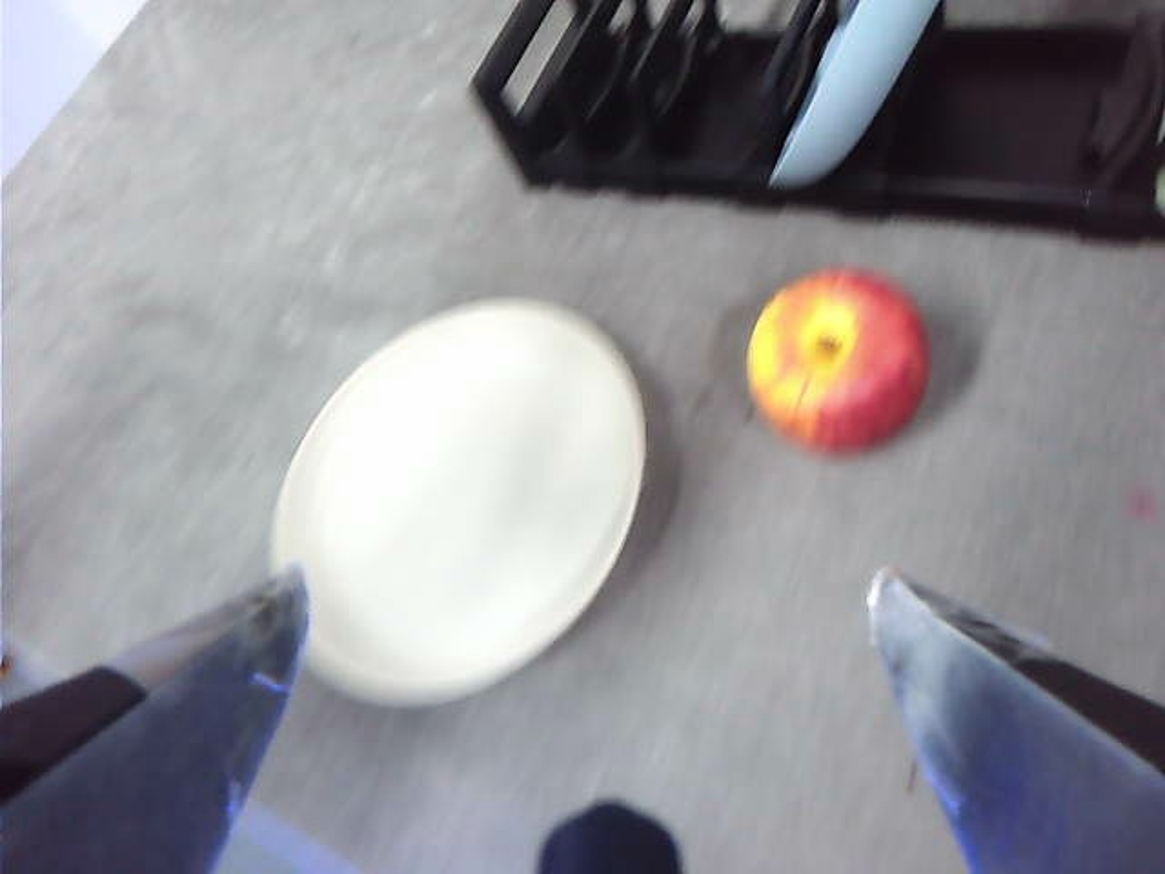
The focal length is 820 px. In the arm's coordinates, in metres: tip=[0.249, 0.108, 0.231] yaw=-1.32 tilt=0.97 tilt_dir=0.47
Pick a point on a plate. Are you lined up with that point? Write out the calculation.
Plate: pixel (455, 510)
Spot straight below the gripper: (771, 803)
Error right in the image ≈ -0.145 m
Error up in the image ≈ 0.143 m
Image right, in the arm's axes = (cos(yaw), sin(yaw)) = (cos(-1.32), sin(-1.32)) = (0.248, -0.969)
Image up, in the arm's axes = (-sin(yaw), cos(yaw)) = (0.969, 0.248)
Move = error right × image right + error up × image up = -0.145 × (0.248, -0.969) + 0.143 × (0.969, 0.248) = (0.103, 0.176) m
New position = tip + move = (0.249, 0.108) + (0.103, 0.176) = (0.352, 0.284) m
Length of the move = √(0.103² + 0.176²) = 0.204 m
Lined up (within 0.02 m)? 0.204 ≥ 0.02, so no
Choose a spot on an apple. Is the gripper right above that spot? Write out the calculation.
Apple: pixel (840, 359)
Spot straight below the gripper: (771, 803)
Error right in the image ≈ 0.052 m
Error up in the image ≈ 0.146 m
Image right, in the arm's axes = (cos(yaw), sin(yaw)) = (cos(-1.32), sin(-1.32)) = (0.248, -0.969)
Image up, in the arm's axes = (-sin(yaw), cos(yaw)) = (0.969, 0.248)
Move = error right × image right + error up × image up = 0.052 × (0.248, -0.969) + 0.146 × (0.969, 0.248) = (0.154, -0.014) m
New position = tip + move = (0.249, 0.108) + (0.154, -0.014) = (0.403, 0.094) m
Length of the move = √(0.154² + (-0.014)²) = 0.155 m
Lined up (within 0.02 m)? 0.155 ≥ 0.02, so no
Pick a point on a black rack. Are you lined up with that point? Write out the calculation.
Black rack: pixel (1029, 126)
Spot straight below the gripper: (771, 803)
Error right in the image ≈ 0.161 m
Error up in the image ≈ 0.294 m
Image right, in the arm's axes = (cos(yaw), sin(yaw)) = (cos(-1.32), sin(-1.32)) = (0.248, -0.969)
Image up, in the arm's axes = (-sin(yaw), cos(yaw)) = (0.969, 0.248)
Move = error right × image right + error up × image up = 0.161 × (0.248, -0.969) + 0.294 × (0.969, 0.248) = (0.325, -0.083) m
New position = tip + move = (0.249, 0.108) + (0.325, -0.083) = (0.574, 0.025) m
Length of the move = √(0.325² + (-0.083)²) = 0.335 m
Lined up (within 0.02 m)? 0.335 ≥ 0.02, so no
